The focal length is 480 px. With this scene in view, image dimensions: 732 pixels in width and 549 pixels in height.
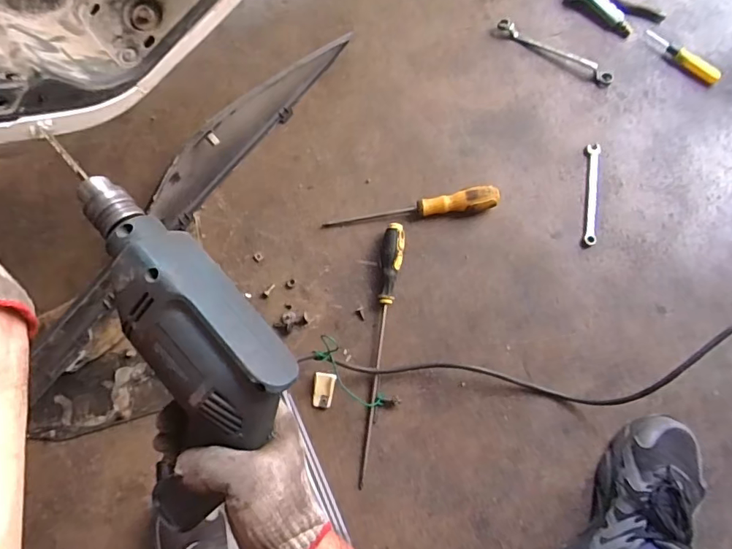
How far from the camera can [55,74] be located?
350mm

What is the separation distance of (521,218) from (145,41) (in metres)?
0.520

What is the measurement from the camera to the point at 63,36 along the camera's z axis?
0.399m

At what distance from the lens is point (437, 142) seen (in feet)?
2.403

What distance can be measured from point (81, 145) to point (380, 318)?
49.5 cm

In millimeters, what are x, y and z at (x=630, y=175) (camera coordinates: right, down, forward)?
(403, -151, 732)

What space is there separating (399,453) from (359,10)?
68.7 cm

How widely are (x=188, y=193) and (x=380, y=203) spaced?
0.264 meters

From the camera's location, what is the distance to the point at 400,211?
2.270 ft

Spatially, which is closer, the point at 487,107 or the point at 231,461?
the point at 231,461

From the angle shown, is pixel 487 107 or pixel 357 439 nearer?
pixel 357 439

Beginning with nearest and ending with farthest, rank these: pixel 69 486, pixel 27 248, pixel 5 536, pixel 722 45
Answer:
pixel 5 536 < pixel 69 486 < pixel 27 248 < pixel 722 45

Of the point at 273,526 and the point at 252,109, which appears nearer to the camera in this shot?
the point at 273,526

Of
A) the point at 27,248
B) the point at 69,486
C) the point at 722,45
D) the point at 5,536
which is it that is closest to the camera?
the point at 5,536

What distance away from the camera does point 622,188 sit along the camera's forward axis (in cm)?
72.2

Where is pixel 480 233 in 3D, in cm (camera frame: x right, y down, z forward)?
(16.5, -6.0, 69.2)

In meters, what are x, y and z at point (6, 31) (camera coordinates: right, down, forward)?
(-0.271, -0.183, 0.362)

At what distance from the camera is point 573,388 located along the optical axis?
0.644 meters

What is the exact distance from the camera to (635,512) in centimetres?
53.3

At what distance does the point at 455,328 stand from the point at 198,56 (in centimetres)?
56.7

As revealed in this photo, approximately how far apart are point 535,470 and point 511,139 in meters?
0.473

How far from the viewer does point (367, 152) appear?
2.356 feet

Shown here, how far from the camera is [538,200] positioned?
703 millimetres
